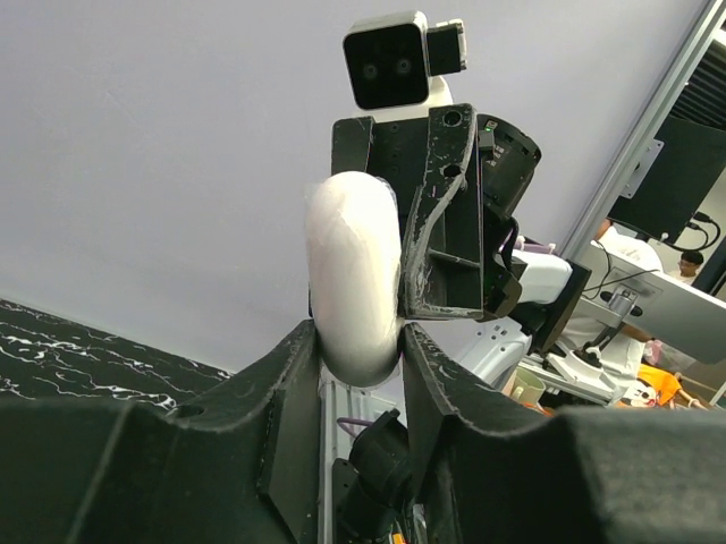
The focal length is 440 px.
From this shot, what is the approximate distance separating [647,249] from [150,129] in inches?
37.45

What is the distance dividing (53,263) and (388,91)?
0.707m

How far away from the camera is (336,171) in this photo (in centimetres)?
21.3

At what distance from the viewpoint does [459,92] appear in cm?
68.0

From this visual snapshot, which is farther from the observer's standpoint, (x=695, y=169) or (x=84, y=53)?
(x=695, y=169)

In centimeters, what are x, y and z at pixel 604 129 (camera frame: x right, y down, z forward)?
(39.2, -24.0, 71.7)

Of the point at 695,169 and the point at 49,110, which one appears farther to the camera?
the point at 695,169

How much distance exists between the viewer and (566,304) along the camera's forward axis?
20.68 inches

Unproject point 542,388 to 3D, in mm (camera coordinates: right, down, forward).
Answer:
(406, 256, 1003)

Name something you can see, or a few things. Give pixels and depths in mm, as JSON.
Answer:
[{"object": "case", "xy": [353, 261], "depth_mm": 121}]

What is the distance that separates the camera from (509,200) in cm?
29.5

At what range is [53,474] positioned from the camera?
0.031 meters

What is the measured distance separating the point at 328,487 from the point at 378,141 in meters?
0.493

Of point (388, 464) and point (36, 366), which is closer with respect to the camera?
point (388, 464)

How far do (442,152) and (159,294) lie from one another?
670 mm

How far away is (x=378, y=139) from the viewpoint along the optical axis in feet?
0.749

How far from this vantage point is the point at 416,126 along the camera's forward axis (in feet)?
0.732

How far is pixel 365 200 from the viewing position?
4.85 inches
